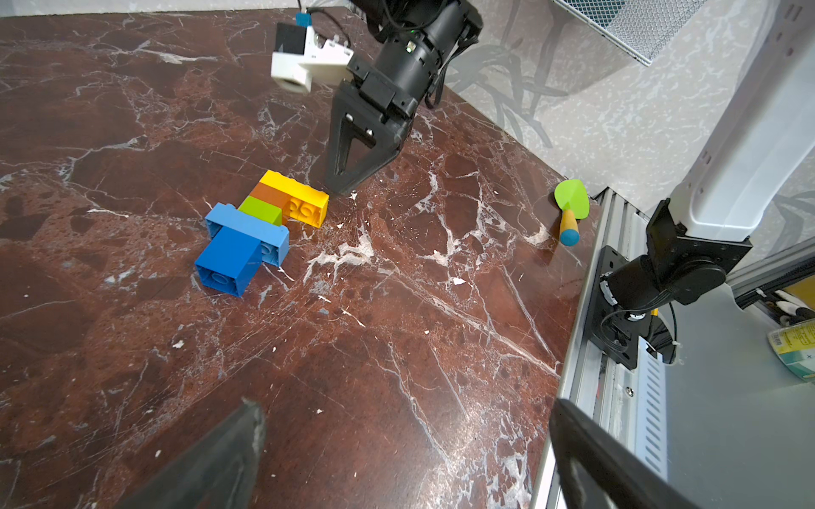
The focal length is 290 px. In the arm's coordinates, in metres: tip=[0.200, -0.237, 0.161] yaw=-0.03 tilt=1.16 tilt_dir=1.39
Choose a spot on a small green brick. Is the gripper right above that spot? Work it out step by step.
Small green brick: at (256, 207)
Going straight down, the gripper lands at: (336, 457)
Offset right in the image ~ -0.105 m
Offset up in the image ~ 0.172 m
Image right, in the arm's axes = (cos(yaw), sin(yaw)) = (cos(-0.03), sin(-0.03)) = (1.000, -0.030)
Image up, in the arm's axes = (-sin(yaw), cos(yaw)) = (0.030, 1.000)
Move = offset right * image right + offset up * image up = -0.105 * (1.000, -0.030) + 0.172 * (0.030, 1.000) = (-0.100, 0.175) m
New position = tip + move = (0.200, -0.237) + (-0.100, 0.175) = (0.100, -0.062) m
Length of the move = sqrt((-0.100)**2 + 0.175**2) = 0.202 m
Lined up (within 0.02 m)? 0.202 >= 0.02, so no
